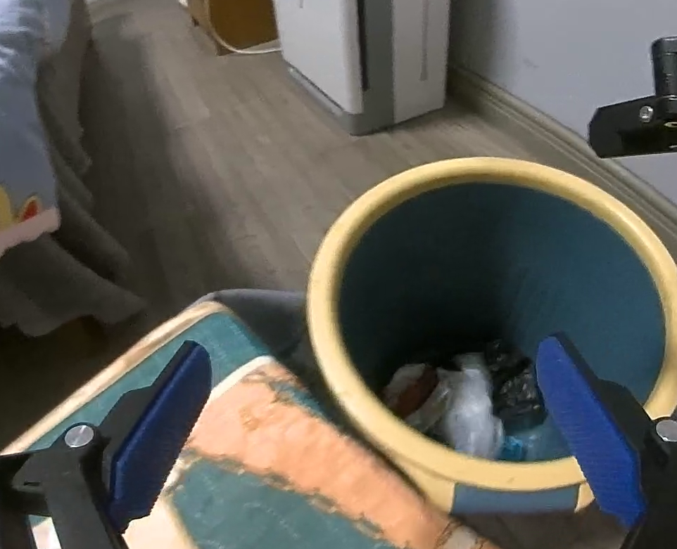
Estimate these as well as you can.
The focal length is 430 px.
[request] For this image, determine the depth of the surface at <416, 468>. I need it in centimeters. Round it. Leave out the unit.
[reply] 20
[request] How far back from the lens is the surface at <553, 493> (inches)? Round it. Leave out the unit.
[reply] 7
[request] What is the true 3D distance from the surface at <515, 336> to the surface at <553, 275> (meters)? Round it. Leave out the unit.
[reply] 0.11
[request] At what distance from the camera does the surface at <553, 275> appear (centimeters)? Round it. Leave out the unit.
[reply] 37
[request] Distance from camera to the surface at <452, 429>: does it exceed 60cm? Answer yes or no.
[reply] No.
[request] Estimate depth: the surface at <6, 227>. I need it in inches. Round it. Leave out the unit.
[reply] 11
